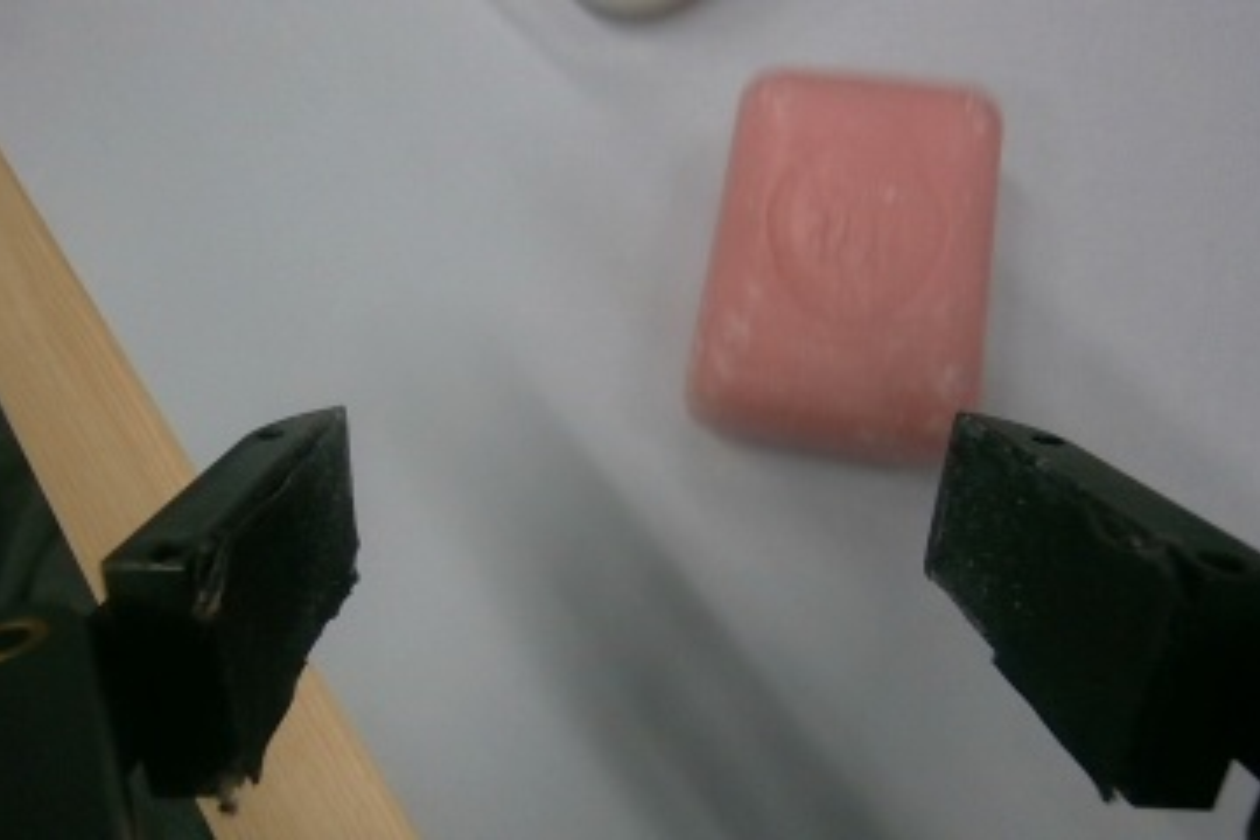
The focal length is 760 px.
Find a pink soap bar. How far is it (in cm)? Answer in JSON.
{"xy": [838, 358], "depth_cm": 14.0}
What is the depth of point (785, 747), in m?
0.149
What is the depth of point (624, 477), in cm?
16.9
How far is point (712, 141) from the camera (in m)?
0.190
